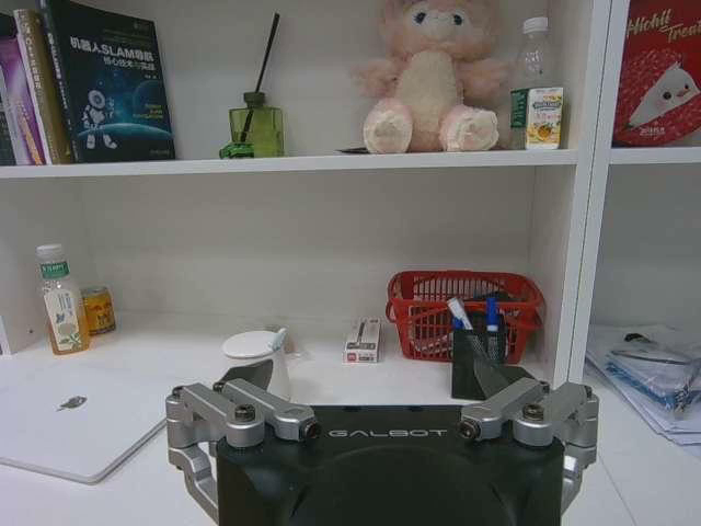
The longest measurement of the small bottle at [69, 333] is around 0.20 m.
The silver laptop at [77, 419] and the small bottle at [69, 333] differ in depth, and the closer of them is the silver laptop.
